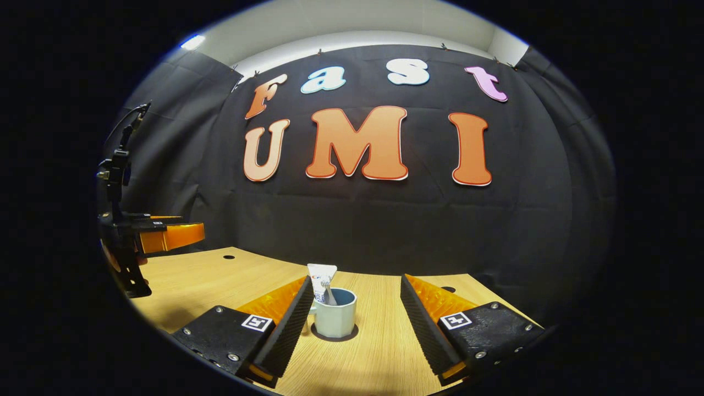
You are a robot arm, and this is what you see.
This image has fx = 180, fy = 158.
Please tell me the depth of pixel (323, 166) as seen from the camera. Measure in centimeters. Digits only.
61.8
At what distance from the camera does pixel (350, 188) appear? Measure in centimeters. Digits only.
60.2
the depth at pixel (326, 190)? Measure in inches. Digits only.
24.7
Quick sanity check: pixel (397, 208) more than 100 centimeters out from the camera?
no
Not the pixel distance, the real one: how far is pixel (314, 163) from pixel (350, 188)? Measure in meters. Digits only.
0.177
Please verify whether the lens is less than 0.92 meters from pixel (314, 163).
yes
